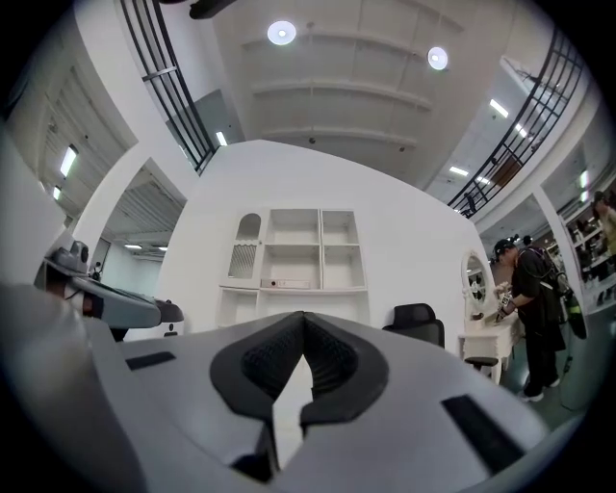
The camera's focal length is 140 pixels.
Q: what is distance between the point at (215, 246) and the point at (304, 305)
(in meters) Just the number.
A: 1.006
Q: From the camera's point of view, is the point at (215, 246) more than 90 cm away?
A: Yes.
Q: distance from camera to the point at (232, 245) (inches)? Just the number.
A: 40.2
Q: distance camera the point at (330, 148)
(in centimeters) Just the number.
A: 459.5
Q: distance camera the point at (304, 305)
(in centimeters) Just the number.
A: 107.3
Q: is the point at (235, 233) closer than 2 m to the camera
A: Yes.
